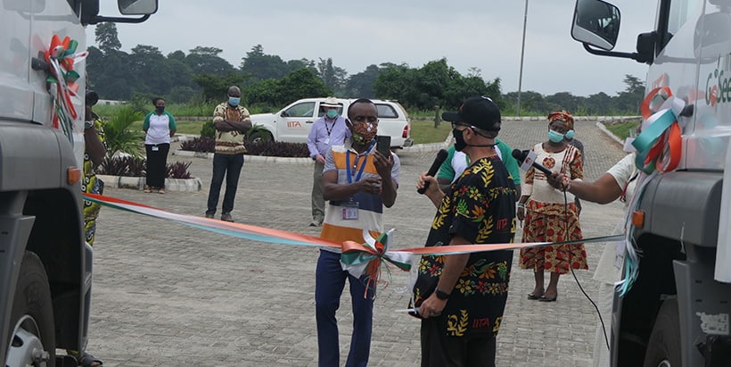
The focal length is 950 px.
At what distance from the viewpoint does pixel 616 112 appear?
5231 centimetres

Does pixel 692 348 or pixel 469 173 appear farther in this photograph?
pixel 469 173

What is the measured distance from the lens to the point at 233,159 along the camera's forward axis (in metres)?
14.2

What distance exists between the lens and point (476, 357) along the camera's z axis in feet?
15.7

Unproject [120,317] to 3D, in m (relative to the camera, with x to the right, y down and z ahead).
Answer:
(-2.00, 1.09, 7.75)

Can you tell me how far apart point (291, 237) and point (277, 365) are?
4.68 ft

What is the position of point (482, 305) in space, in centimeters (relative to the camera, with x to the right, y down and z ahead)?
(57, 60, 464)

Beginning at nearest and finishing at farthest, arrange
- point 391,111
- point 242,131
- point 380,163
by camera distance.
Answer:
point 380,163 < point 242,131 < point 391,111

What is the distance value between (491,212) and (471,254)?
9.2 inches

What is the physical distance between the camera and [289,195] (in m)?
19.3

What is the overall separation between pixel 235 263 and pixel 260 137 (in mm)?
19692

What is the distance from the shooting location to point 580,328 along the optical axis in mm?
8266

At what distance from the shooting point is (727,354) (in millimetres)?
3012

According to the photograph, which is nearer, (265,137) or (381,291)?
(381,291)

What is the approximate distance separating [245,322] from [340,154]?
2.48m

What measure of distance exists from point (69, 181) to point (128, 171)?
1505 cm

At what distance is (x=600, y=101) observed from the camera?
76.0 meters

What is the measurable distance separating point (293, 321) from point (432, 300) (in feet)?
11.5

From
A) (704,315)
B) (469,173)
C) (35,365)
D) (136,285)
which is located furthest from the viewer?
(136,285)

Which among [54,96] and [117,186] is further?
[117,186]

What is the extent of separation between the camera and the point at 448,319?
15.2 feet

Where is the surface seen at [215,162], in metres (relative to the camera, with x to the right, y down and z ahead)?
(-2.24, -0.32, 14.13)

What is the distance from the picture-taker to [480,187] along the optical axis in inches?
178
